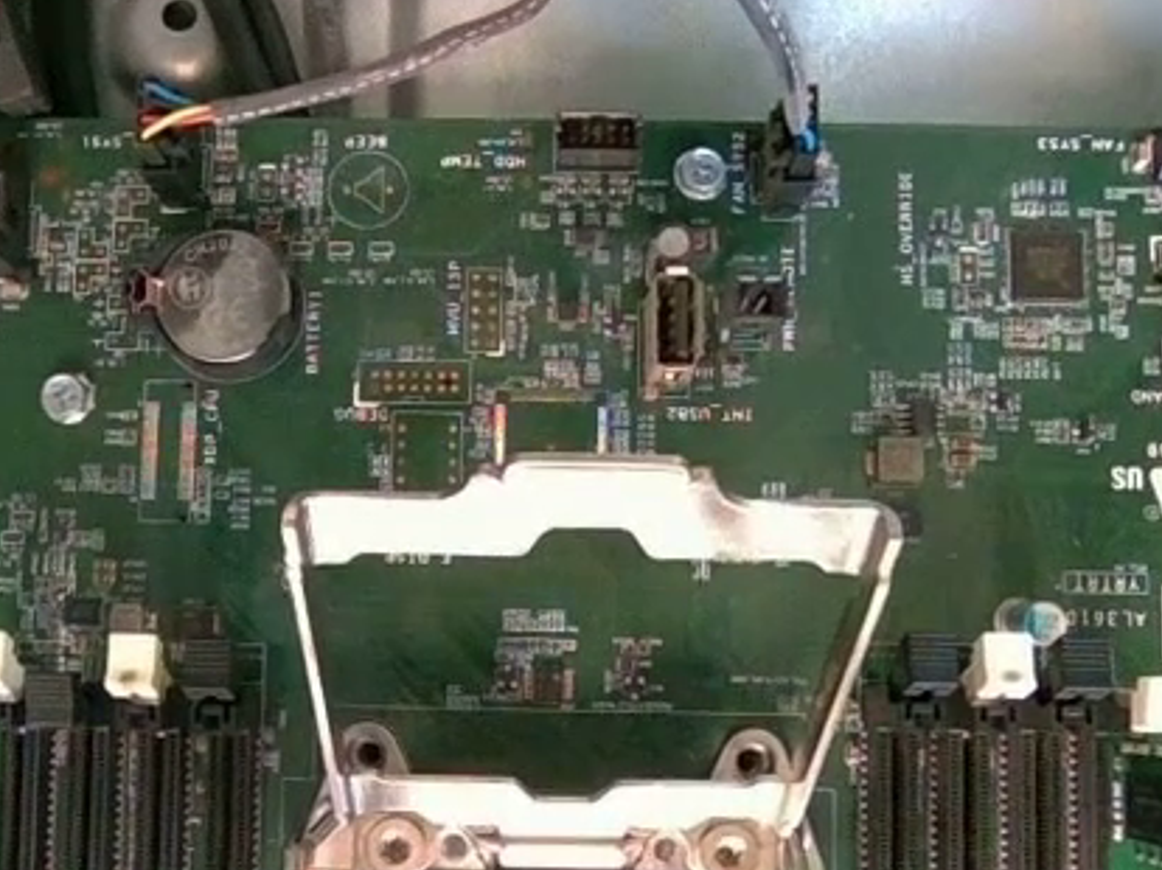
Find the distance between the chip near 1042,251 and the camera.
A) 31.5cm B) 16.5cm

B) 16.5cm

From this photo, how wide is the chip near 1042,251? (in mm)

11mm

